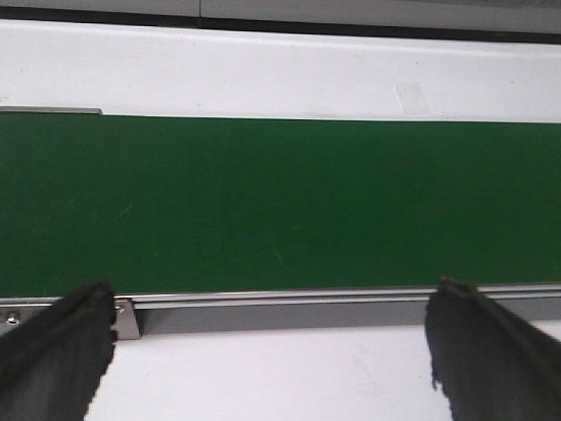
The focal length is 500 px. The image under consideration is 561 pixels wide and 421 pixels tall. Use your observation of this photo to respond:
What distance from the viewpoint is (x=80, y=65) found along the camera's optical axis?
19.57 inches

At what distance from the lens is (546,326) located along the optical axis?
411mm

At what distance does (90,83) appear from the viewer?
0.486 metres

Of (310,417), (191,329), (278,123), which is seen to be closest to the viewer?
(310,417)

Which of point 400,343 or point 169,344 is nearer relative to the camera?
point 169,344

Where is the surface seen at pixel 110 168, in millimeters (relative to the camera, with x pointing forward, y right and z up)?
(354, -121, 30)

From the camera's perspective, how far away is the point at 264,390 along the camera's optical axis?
1.156 ft

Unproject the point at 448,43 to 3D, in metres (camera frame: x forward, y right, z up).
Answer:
(0.595, 0.200, 0.200)

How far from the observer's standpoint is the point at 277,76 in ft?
1.732

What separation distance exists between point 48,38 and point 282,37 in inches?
9.77

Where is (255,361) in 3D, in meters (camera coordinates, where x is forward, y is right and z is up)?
(0.362, -0.018, -0.109)

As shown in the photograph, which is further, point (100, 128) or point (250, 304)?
point (100, 128)

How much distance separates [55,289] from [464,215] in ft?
0.934

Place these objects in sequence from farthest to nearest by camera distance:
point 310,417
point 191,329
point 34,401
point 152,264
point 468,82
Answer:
point 468,82 > point 191,329 > point 310,417 > point 152,264 > point 34,401

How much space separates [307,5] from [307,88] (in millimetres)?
98

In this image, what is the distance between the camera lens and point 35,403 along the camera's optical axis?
0.081 meters

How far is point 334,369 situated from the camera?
14.43 inches

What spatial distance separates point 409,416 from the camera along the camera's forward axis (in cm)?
35.6

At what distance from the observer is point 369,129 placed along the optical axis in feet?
1.332

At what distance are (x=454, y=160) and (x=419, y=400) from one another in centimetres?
18.4

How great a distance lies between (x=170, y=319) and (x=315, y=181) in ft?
0.488

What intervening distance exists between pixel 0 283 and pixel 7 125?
127mm

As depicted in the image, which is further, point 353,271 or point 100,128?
point 100,128
